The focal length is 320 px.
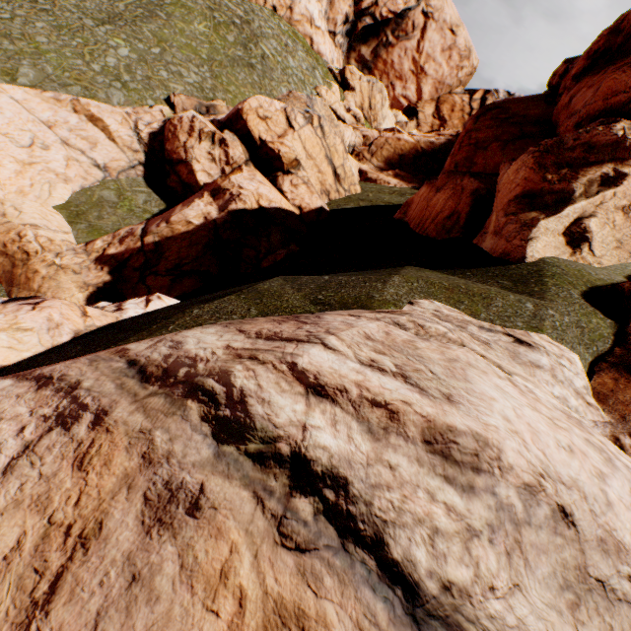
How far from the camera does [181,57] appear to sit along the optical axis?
2766cm

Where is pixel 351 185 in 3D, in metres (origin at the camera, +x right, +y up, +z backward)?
(3.00, 10.79, -26.27)

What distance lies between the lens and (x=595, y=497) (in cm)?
158

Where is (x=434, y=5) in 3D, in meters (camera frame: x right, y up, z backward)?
(18.44, 48.13, -48.97)

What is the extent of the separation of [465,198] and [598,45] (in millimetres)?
4992

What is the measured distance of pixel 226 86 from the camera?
29.2 meters

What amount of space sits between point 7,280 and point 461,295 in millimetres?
17489

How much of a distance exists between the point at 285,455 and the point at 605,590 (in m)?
1.57

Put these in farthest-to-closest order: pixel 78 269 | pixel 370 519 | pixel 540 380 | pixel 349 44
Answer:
1. pixel 349 44
2. pixel 78 269
3. pixel 540 380
4. pixel 370 519

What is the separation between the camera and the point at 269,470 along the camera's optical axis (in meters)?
1.59

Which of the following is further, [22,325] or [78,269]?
[78,269]

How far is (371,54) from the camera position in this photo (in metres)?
51.8

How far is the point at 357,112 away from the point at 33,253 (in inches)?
1584

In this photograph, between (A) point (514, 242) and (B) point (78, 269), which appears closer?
(A) point (514, 242)

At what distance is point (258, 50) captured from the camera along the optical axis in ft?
111

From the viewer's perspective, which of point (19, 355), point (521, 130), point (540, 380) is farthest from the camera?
point (521, 130)

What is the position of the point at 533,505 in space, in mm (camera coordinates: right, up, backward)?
(1050, -912, -1517)

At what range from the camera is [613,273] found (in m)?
6.49

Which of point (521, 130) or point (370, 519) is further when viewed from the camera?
point (521, 130)

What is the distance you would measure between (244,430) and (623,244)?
9443mm

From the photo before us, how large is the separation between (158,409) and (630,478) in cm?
270

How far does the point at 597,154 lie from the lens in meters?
6.62

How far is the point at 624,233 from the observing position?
720cm
